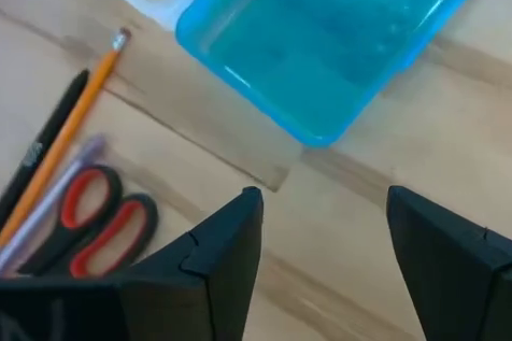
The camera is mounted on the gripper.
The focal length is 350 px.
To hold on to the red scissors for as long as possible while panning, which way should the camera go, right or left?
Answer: left
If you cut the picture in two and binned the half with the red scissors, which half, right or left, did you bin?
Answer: left
